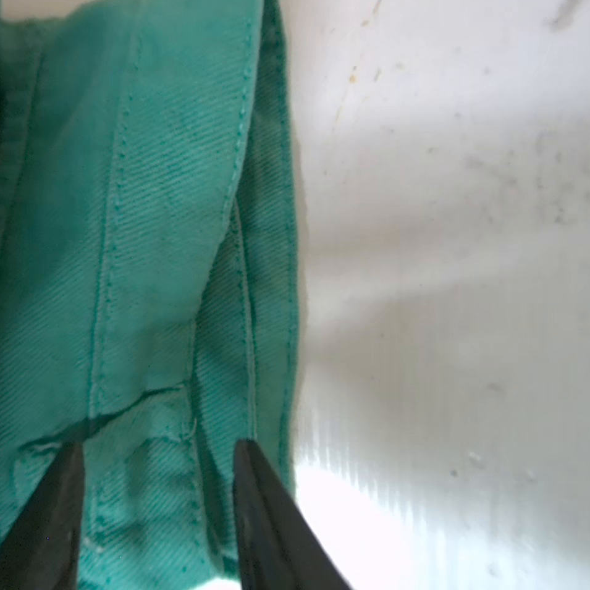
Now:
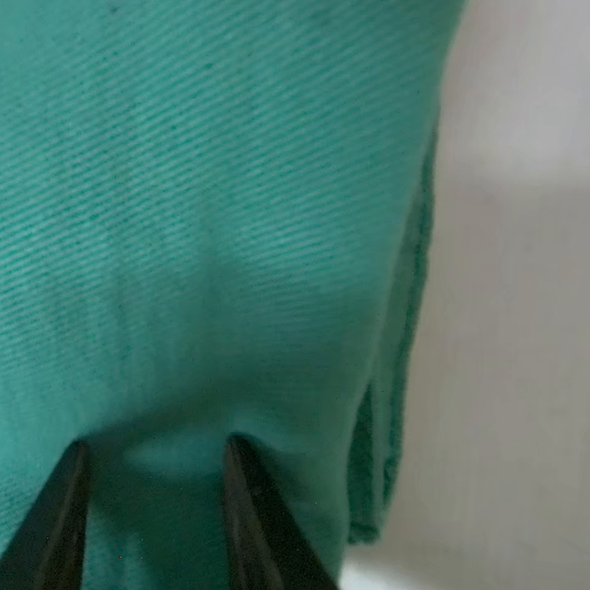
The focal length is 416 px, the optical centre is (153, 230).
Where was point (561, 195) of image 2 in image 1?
[402, 292]
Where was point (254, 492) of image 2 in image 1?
on the gripper
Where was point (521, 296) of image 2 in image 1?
[383, 370]
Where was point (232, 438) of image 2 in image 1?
moved
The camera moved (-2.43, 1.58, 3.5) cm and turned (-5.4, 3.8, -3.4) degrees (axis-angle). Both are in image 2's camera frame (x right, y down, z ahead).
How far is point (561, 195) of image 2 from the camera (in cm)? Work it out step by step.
Same point in image 1: (402, 292)
Lens distortion: small
With the camera's turn undone = (402, 292) rotated by (5.4, -3.8, 3.4) degrees = (361, 264)
Parallax in x = 361 - 561 = -200 px
Pixels from centre = 361 - 153 = 208 px
Depth = (focal length · move right - pixels from centre · move ahead) / parallax = (416 · (-2.43) - 208 · 3.5) / (-200) = (-1010.88 - 728) / (-200) = -1738.88 / (-200) = 8.7 cm
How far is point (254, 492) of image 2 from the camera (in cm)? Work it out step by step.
Same point in image 1: it moves with the camera, so can't triangulate
Estimated depth ≈ 7.5 cm
